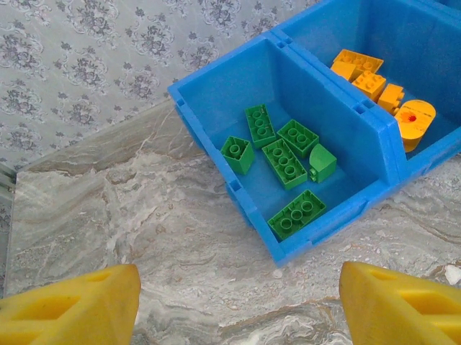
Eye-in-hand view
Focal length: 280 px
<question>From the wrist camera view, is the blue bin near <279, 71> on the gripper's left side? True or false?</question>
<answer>false</answer>
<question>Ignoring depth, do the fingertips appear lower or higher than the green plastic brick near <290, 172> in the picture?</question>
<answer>lower</answer>
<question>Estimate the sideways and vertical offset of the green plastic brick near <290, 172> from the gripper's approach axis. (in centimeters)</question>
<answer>right: 6.9 cm; down: 8.5 cm</answer>
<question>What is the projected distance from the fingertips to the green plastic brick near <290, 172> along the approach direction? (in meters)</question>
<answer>approximately 0.263 m</answer>
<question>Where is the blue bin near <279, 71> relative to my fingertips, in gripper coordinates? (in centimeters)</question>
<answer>right: 5.5 cm; up: 3.2 cm; forward: 33.1 cm</answer>
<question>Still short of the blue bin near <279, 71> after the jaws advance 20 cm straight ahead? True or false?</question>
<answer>true</answer>
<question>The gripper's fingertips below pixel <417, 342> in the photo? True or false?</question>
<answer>false</answer>
